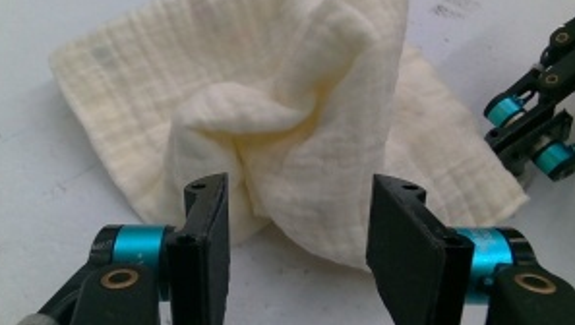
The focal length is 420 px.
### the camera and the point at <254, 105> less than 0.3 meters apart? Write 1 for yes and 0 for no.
1

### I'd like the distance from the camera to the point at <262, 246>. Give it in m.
0.171

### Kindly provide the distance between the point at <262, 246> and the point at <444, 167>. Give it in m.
0.084

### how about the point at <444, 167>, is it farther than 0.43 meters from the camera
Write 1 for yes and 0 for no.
0

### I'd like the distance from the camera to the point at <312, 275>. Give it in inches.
6.6

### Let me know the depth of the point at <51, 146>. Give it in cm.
17.6

